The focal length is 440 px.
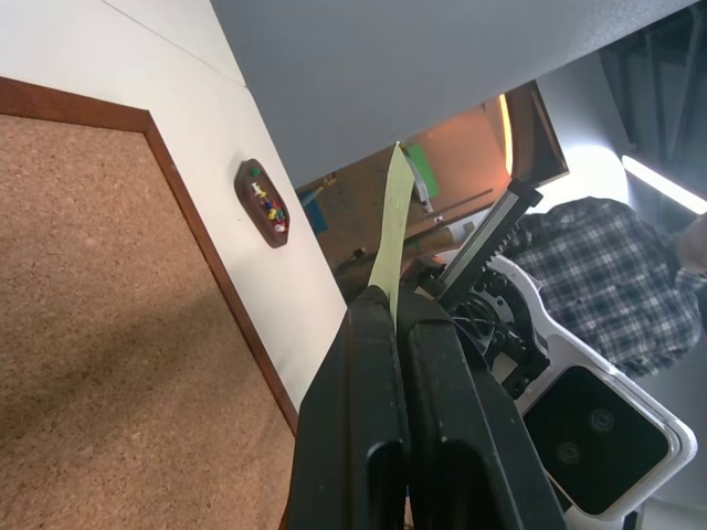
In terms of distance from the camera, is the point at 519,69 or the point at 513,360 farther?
the point at 519,69

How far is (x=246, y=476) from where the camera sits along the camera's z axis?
24.8 cm

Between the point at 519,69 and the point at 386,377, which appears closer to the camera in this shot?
the point at 386,377

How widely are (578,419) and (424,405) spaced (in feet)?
0.392

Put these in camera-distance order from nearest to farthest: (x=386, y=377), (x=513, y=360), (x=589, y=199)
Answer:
(x=386, y=377)
(x=513, y=360)
(x=589, y=199)

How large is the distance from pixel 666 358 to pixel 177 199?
1.082m

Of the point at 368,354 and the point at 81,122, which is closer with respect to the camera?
the point at 368,354

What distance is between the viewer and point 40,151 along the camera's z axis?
0.194m

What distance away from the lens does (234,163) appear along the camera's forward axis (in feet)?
1.470

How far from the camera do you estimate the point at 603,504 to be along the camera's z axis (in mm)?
146

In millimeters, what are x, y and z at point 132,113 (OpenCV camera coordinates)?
(-141, -101, 274)

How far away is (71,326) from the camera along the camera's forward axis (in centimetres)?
17.5

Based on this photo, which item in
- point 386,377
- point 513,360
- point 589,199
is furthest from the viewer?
point 589,199

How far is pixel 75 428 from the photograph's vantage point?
0.523 feet

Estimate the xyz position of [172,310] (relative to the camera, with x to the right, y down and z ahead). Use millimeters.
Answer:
(-100, 22, 241)

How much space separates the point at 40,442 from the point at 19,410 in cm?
1.3

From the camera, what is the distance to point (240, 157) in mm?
473

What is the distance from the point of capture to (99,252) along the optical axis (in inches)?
8.10

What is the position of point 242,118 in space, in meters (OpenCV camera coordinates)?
(-0.136, -0.187, 0.530)

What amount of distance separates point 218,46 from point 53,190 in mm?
434

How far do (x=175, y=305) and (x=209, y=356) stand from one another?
37 millimetres

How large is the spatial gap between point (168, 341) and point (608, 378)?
201 millimetres

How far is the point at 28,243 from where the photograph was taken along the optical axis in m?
0.171
